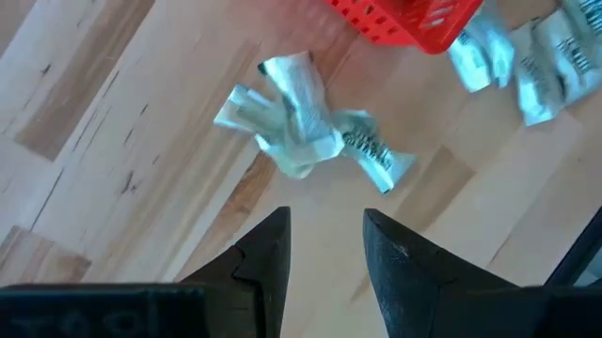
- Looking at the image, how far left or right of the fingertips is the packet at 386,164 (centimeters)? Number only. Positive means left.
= -3.8
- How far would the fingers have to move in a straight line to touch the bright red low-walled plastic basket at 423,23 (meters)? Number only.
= 0.098
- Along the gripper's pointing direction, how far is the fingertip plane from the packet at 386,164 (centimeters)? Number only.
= 7.3
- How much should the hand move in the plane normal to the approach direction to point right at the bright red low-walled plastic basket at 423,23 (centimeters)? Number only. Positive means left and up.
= [-4.3, 7.1]
